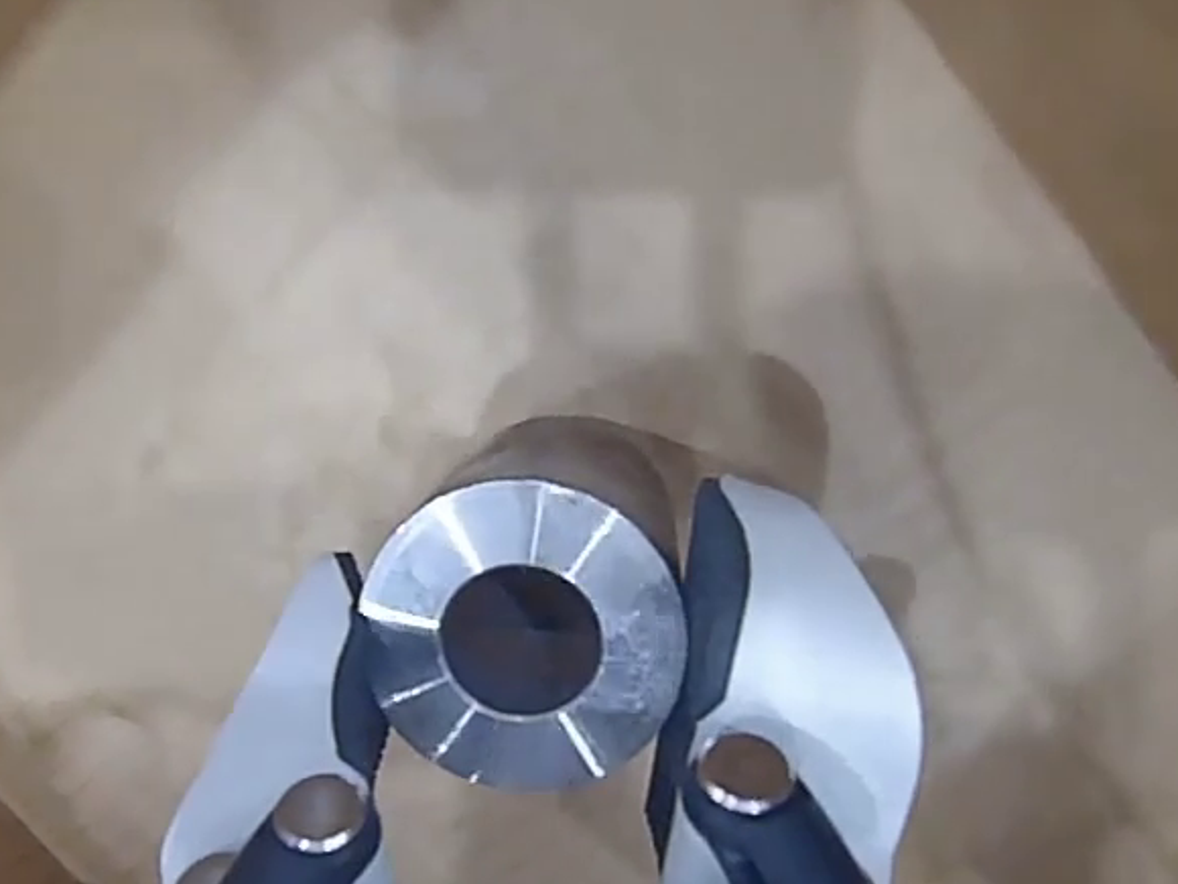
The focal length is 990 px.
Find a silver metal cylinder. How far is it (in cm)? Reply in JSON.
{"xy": [522, 604], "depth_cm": 11.6}
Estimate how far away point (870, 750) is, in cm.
9.4
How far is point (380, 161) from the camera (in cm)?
15.9
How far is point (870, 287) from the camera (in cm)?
15.0
